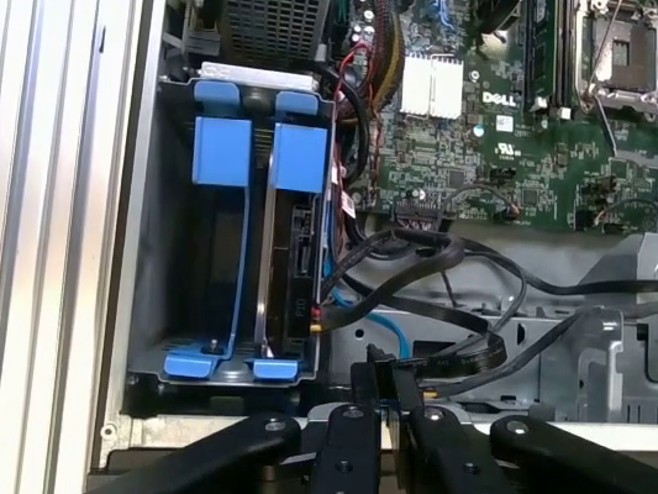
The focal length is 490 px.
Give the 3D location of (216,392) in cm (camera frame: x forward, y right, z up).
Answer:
(18.3, -4.1, -5.4)

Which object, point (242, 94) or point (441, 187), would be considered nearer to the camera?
point (242, 94)

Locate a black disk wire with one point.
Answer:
[442,358]

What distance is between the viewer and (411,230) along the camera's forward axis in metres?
0.329

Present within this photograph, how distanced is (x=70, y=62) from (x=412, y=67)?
0.234 metres

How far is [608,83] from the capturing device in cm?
36.4

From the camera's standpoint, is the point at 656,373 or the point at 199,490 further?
the point at 656,373

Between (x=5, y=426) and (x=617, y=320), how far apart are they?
348mm

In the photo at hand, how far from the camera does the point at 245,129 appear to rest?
190mm

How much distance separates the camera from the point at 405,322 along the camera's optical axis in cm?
25.5

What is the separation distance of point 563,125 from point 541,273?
11.3 centimetres

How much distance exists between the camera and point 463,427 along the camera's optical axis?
0.105 m

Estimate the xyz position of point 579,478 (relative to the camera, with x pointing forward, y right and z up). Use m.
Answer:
(0.088, 0.046, -0.042)

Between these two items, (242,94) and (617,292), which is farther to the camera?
(617,292)

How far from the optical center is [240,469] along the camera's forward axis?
0.096m

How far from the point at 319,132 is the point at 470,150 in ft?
0.620

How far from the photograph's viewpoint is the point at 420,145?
0.342 metres

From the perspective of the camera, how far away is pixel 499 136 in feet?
1.154
